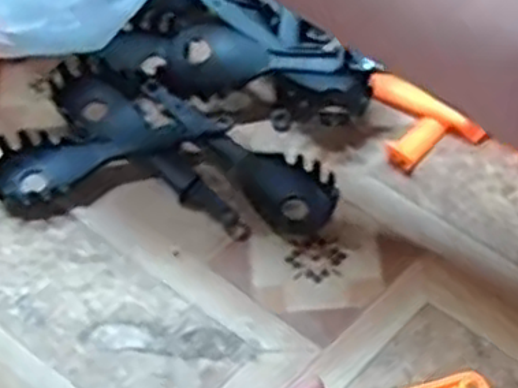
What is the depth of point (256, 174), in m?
0.430
